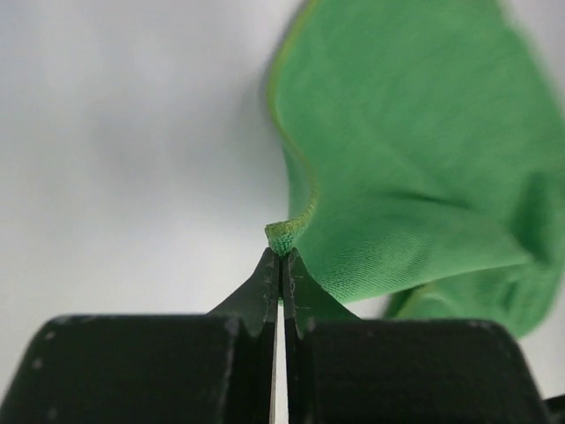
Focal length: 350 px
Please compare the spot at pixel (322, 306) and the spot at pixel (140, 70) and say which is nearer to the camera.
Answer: the spot at pixel (322, 306)
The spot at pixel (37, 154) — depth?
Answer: roughly 19.0 cm
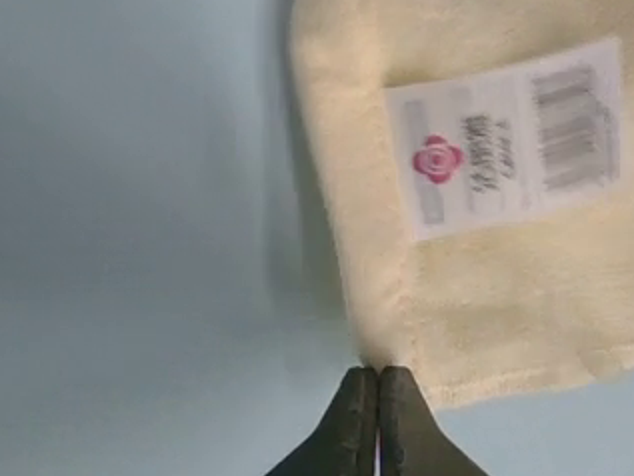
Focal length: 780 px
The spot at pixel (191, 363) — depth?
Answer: roughly 15.0 cm
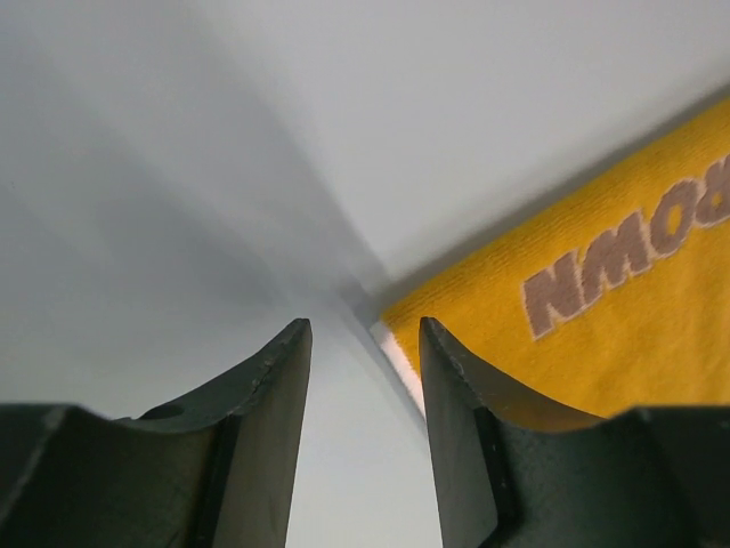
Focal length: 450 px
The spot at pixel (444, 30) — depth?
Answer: roughly 14.2 cm
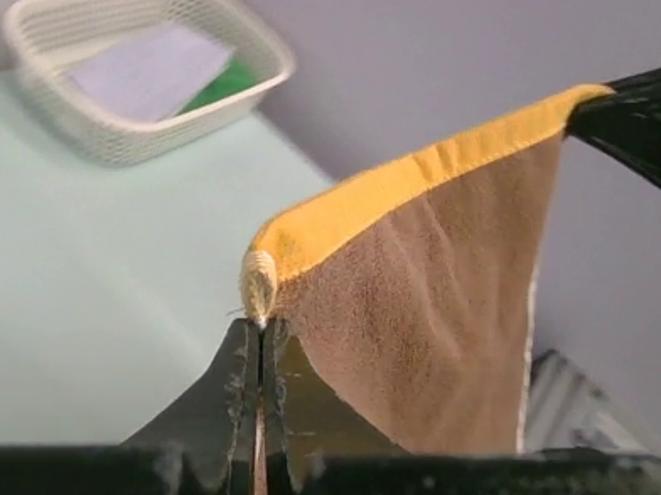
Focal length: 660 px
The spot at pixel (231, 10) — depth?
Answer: roughly 91.5 cm
